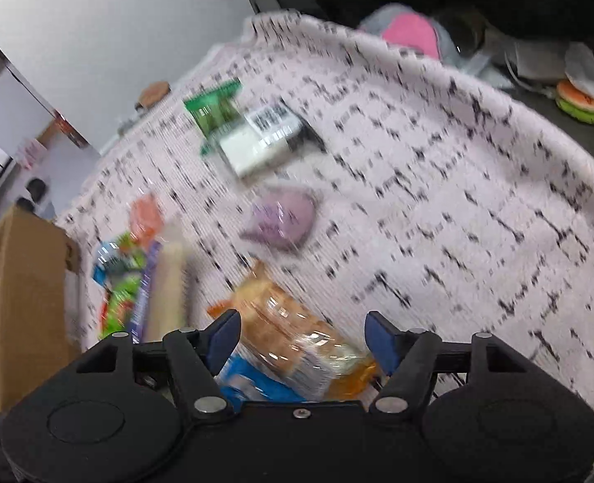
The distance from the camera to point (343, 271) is 0.179 meters.
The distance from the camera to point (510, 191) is 0.157 meters.
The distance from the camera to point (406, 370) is 0.069 meters.
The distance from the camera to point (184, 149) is 0.272 meters.
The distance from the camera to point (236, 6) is 1.041 meters.
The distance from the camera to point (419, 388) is 0.061 meters.
